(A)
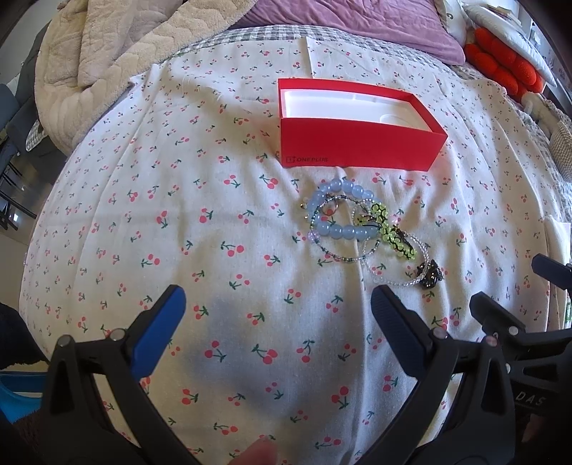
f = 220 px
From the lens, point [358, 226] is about 182 mm away.
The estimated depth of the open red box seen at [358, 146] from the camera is 190 mm.
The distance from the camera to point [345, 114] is 206 mm.
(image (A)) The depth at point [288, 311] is 151 mm.
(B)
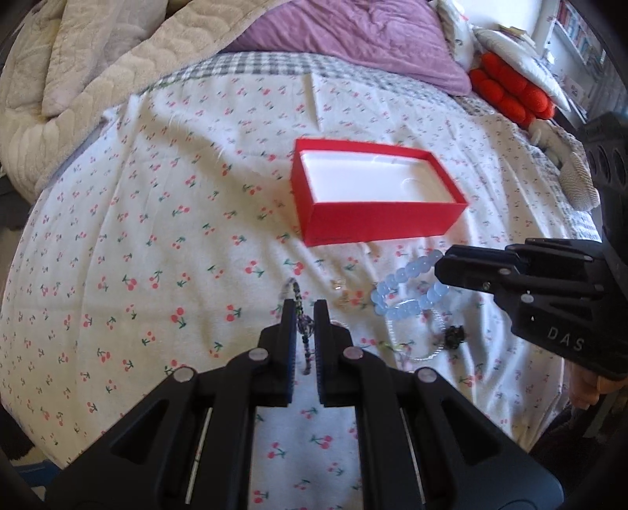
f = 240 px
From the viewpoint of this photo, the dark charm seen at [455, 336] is 184 mm away.
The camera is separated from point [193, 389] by 60 mm.
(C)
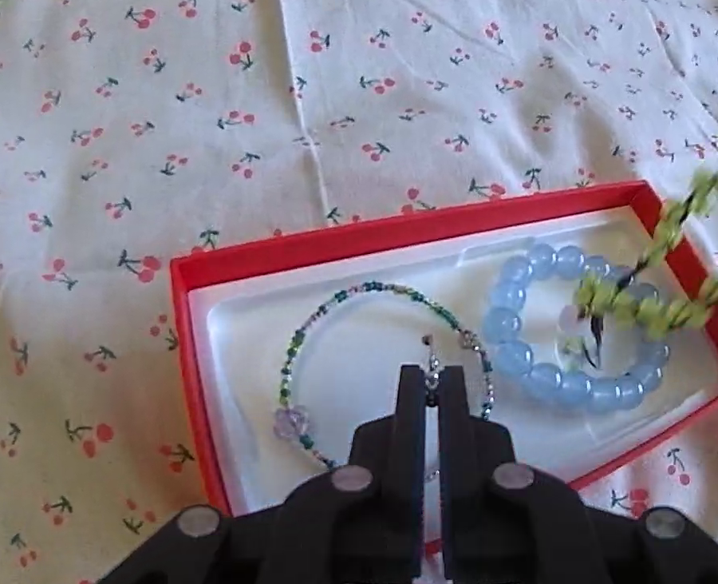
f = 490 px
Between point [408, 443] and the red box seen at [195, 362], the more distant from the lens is the red box seen at [195, 362].
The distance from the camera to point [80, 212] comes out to 187 mm.
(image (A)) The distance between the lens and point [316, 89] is 220 mm.
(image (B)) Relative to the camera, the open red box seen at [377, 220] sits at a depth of 208 mm.
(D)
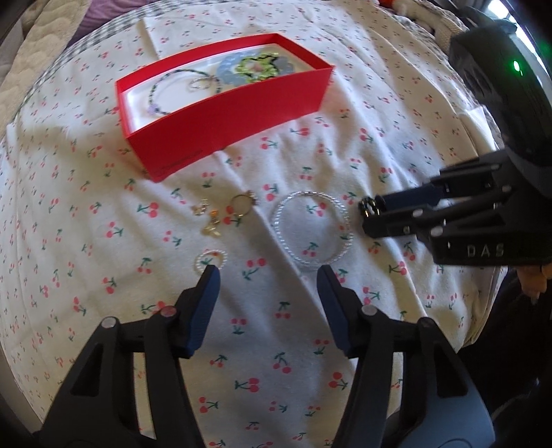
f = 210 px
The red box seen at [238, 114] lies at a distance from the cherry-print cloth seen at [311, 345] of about 177 mm.
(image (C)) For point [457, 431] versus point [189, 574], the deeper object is point [457, 431].
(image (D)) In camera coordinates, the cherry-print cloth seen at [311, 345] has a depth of 127 mm.
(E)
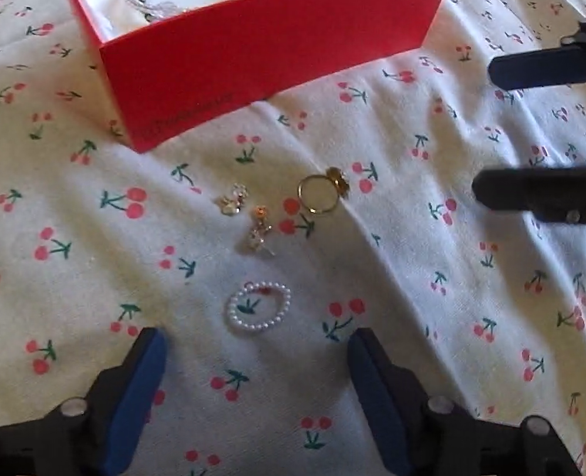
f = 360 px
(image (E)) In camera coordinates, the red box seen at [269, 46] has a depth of 129 mm.
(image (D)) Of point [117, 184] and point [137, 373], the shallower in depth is point [137, 373].
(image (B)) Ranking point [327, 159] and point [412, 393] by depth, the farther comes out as point [327, 159].
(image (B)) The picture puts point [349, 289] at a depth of 210 mm.
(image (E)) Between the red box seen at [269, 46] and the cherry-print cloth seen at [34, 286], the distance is 129 mm.
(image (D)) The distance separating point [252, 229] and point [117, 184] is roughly 120 mm.
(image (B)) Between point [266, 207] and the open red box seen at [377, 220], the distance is 103 mm.
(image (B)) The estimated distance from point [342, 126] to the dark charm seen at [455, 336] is 322 mm.
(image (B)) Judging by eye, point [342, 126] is 336 mm from the camera.
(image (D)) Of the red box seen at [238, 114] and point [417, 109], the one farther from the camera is point [417, 109].
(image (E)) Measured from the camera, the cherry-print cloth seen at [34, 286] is 107 mm away.
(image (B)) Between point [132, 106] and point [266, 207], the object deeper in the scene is point [132, 106].
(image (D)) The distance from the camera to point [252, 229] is 153 mm.
